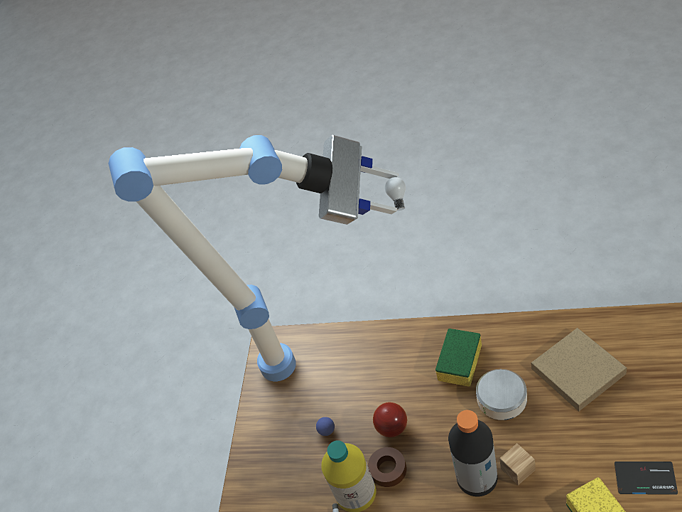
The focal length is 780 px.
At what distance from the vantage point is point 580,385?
1.31 metres

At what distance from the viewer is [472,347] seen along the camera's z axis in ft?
4.54

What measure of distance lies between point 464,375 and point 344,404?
0.22m

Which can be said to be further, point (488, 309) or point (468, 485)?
point (488, 309)

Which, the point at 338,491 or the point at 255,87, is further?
the point at 255,87

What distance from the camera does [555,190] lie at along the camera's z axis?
9.272ft

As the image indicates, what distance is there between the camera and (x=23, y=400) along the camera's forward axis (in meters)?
2.69

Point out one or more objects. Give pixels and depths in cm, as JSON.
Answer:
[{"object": "card", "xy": [646, 478], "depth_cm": 120.4}, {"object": "block", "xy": [517, 464], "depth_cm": 122.2}]

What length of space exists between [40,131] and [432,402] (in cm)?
302.7

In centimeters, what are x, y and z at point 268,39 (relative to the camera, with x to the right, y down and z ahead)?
(-36.6, -108.6, 390.0)

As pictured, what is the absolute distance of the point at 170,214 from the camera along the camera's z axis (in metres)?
1.13

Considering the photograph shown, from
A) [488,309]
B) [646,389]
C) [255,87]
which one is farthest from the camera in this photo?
[255,87]

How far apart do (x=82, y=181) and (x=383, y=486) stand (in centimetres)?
257.9

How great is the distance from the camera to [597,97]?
3.11 m

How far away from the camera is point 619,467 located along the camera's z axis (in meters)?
1.22

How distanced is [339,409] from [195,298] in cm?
154.4

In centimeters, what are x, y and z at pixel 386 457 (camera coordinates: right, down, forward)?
(7.7, 33.8, 130.5)

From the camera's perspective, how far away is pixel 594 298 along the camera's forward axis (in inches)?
97.91
